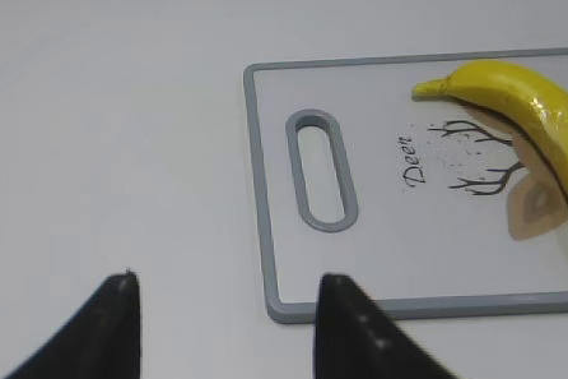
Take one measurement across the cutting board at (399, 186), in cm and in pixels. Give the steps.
Physical size ≈ 20.2 cm
Edges: (254, 193), (555, 180)
Size in the image = sqrt((555 - 254)^2 + (193 - 180)^2) = 301 px
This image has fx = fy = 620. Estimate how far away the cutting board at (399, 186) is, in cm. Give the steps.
Distance from the camera = focal length * physical size / size in the image = 620 * 20.2 / 301 = 41.6 cm
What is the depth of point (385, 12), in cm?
56.3
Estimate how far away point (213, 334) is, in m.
0.36
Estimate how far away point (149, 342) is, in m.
0.36
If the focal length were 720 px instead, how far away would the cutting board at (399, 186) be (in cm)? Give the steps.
Distance from the camera = focal length * physical size / size in the image = 720 * 20.2 / 301 = 48.3 cm
